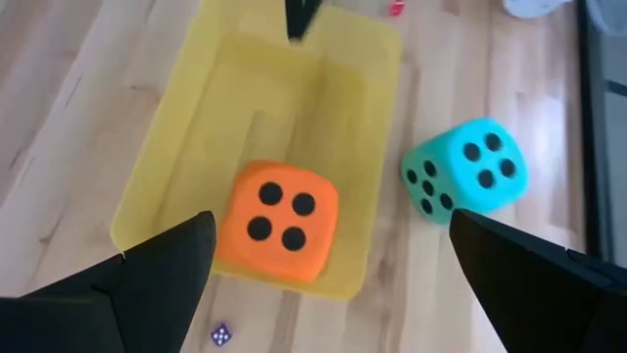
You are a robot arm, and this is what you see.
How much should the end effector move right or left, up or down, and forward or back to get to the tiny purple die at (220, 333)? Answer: 8.6 cm left, 16.5 cm down, 11.1 cm forward
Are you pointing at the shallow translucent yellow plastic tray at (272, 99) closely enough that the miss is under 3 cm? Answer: No
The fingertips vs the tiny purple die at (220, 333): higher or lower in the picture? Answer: Higher
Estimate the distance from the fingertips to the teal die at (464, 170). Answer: 20.3 cm
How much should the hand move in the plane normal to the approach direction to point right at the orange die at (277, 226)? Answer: 3.3 cm left, 5.7 cm down
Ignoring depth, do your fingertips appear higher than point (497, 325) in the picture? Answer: Yes
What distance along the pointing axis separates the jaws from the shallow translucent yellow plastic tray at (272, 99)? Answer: 24.9 cm
